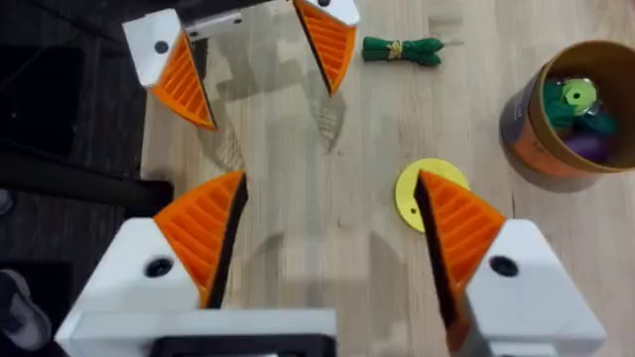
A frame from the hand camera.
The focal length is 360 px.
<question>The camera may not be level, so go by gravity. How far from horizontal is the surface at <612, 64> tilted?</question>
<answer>84 deg</answer>
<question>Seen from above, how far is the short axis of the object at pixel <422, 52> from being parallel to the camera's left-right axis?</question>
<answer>90 deg</answer>
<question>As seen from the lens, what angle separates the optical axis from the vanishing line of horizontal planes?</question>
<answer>79 deg</answer>
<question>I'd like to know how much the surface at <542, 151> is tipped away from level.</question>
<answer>83 deg</answer>
